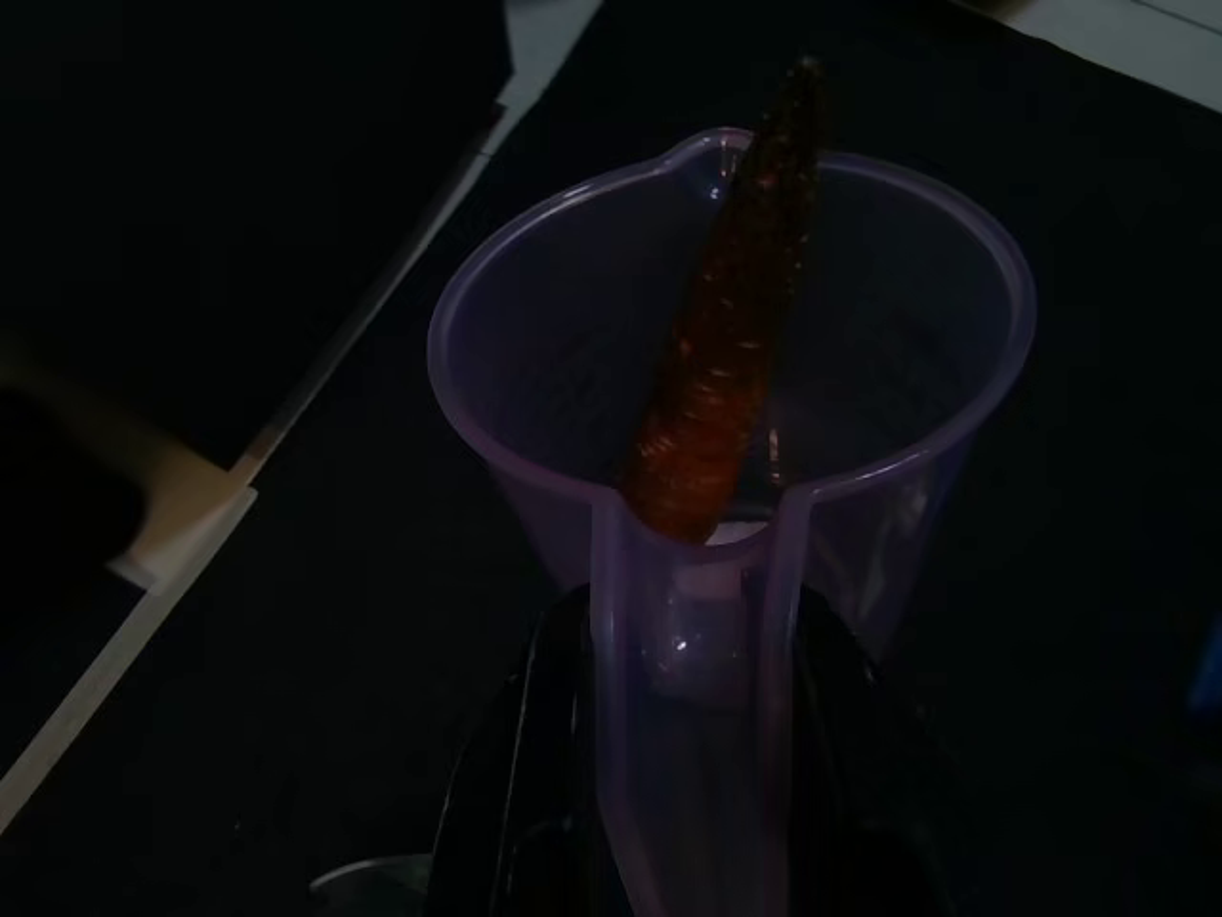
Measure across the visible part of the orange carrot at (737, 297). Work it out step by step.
Real size ≈ 1.5 cm
Edge pixels: (690, 282), (786, 314)
Apparent size = √((786 − 690)² + (314 − 282)²) = 101 px
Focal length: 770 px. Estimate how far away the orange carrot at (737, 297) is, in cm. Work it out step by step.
Depth = focal length × real size / apparent size = 770 × 1.5 / 101 = 11.4 cm
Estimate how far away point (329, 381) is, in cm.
70.5
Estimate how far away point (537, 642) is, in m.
0.09
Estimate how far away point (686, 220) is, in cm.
13.3
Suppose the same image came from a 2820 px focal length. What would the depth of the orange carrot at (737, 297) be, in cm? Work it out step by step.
Depth = focal length × real size / apparent size = 2820 × 1.5 / 101 = 41.9 cm
